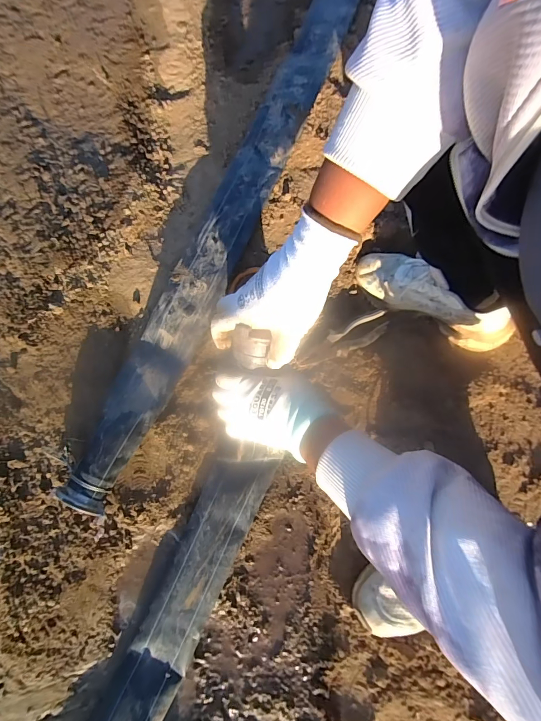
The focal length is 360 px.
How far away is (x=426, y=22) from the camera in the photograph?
261mm

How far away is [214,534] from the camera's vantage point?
53.6cm

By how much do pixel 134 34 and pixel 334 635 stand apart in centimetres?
125.8

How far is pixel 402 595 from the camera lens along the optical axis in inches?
10.81

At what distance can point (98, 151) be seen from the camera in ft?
2.504

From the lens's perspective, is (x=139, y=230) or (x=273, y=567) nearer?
(x=273, y=567)

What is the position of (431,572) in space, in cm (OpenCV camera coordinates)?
(11.3, 15.2, 25.5)

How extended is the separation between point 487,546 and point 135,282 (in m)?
0.628

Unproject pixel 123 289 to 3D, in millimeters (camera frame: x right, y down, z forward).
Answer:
(-271, -124, 650)

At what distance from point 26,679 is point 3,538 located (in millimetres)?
208

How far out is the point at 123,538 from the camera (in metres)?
0.542

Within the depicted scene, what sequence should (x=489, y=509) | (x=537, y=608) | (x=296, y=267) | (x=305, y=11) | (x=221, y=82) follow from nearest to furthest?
(x=537, y=608) → (x=489, y=509) → (x=296, y=267) → (x=221, y=82) → (x=305, y=11)

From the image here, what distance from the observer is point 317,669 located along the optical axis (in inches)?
20.76

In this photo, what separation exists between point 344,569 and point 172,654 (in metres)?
0.297

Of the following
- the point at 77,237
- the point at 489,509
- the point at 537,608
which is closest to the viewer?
the point at 537,608

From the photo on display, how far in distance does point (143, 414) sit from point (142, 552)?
22.6 centimetres

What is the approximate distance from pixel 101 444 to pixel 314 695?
0.504 meters

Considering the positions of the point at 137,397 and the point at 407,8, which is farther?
the point at 137,397

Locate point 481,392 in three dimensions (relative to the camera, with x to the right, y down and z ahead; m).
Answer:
(0.372, 0.063, 0.680)

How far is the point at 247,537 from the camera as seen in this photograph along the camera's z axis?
0.567 meters

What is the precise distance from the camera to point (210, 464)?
583mm

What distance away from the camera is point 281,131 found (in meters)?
0.758

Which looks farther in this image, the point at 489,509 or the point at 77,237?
the point at 77,237
